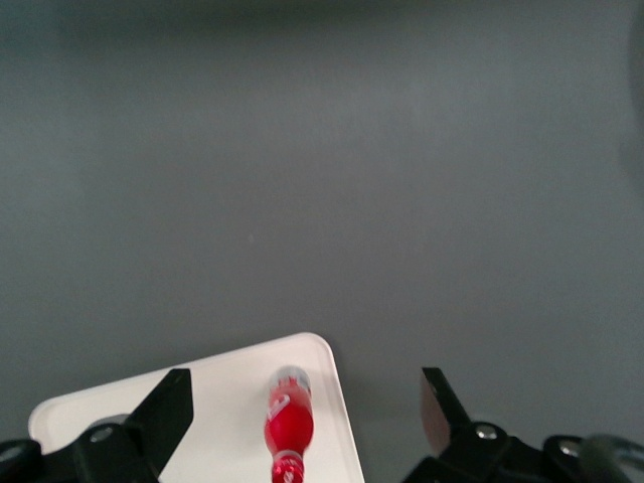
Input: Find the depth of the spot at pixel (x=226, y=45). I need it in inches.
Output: The spot at pixel (x=226, y=45) sits about 18.5 inches away.
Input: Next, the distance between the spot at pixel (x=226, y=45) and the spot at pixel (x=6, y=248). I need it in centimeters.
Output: I'd say 35.9 centimeters.
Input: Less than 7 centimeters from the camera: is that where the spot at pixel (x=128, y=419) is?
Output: No.
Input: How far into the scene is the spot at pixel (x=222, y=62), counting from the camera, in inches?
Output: About 18.5 inches from the camera.
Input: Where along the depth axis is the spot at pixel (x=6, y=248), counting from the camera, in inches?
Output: Roughly 18.1 inches.
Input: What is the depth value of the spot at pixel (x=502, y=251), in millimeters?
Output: Around 521 millimeters.
